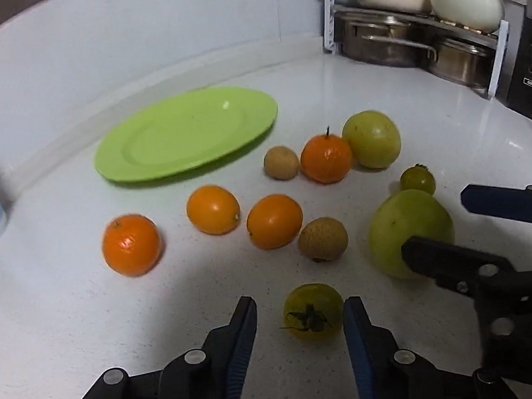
1. Check whether the width of the longan is under 50 mm. (yes/no)
yes
2. What's the distance to the worktop from the camera position (mm)? Roughly is fine.
133 mm
3. Of the longan and the small yellow-green tomato, which lies nearer to the camera?
the small yellow-green tomato
